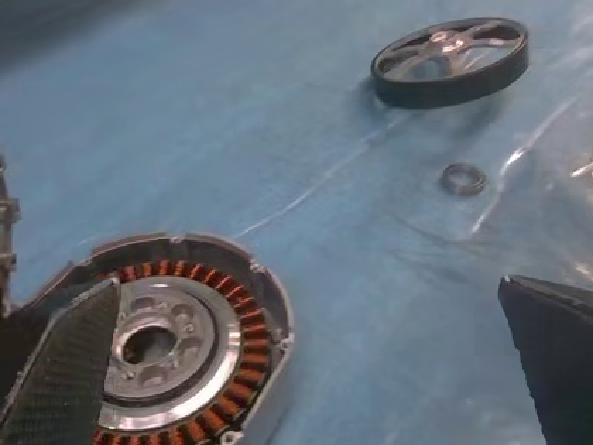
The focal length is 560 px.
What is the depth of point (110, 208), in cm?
27.9
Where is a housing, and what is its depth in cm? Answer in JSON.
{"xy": [171, 379], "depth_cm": 16.9}
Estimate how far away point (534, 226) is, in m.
0.248
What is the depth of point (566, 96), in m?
0.320
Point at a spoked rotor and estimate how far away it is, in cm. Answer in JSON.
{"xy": [449, 60], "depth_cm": 31.0}
